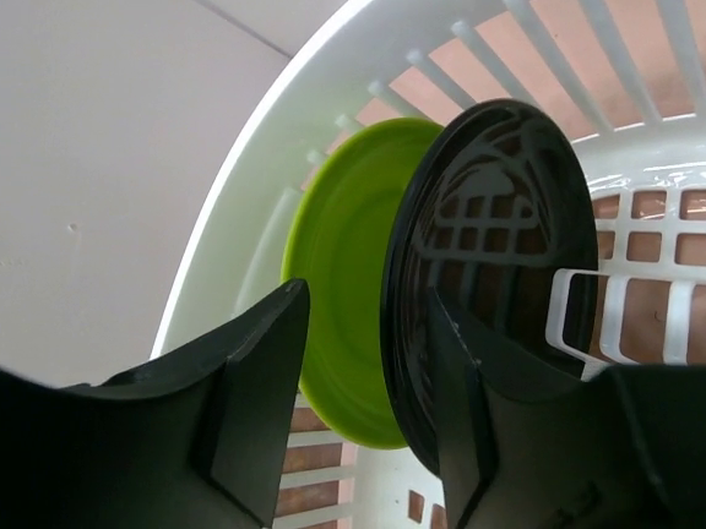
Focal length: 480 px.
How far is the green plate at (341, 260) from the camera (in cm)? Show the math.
Real size ≈ 12.4 cm
Edge pixels: (335, 431), (369, 126)
Size in the image = √((369 - 335)² + (431 - 126)²) = 307 px
Depth = focal length × real size / size in the image = 480 × 12.4 / 307 = 19.4 cm
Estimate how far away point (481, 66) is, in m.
0.200
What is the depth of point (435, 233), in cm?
16.4
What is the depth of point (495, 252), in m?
0.192
